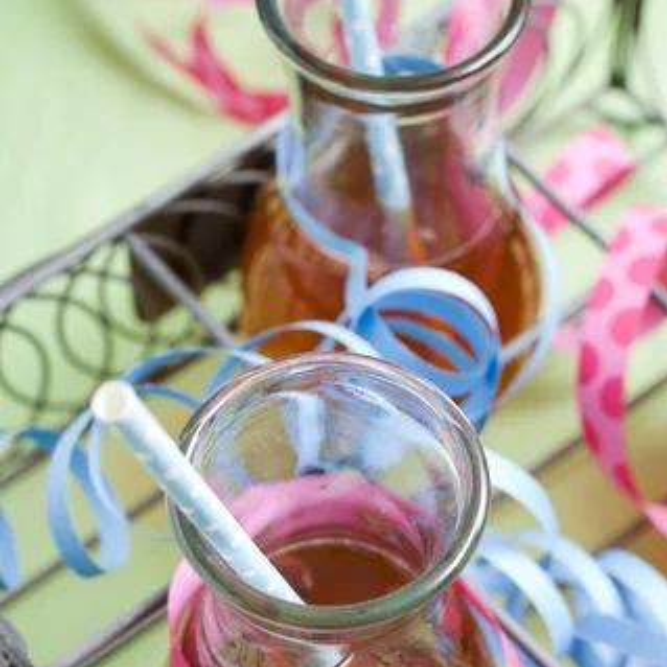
Would the bottle mouth at pixel (262, 425) go between two walls 0.1 meters apart? (yes/no)

yes

the paper straw at pixel (187, 488), width
Reply in plain English.

Around 0.007 meters, I'd say.

